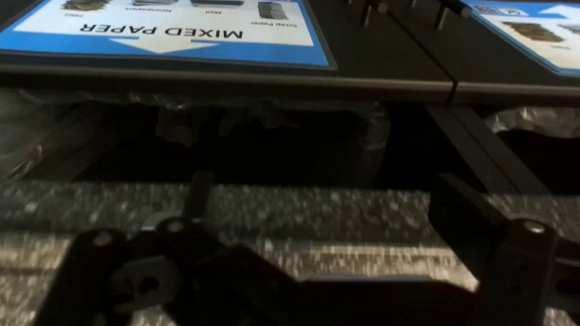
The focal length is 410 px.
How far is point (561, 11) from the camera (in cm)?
51.4
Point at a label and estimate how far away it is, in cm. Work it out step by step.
Pixel: (189, 22)
Edges: (24, 13), (316, 28)
Apparent size = sqrt((316 - 24)^2 + (28 - 13)^2) = 292 px
Real size ≈ 28.6 cm
Depth = focal length * real size / apparent size = 410 * 28.6 / 292 = 40.2 cm
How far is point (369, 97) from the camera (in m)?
0.33
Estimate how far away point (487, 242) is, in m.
0.11
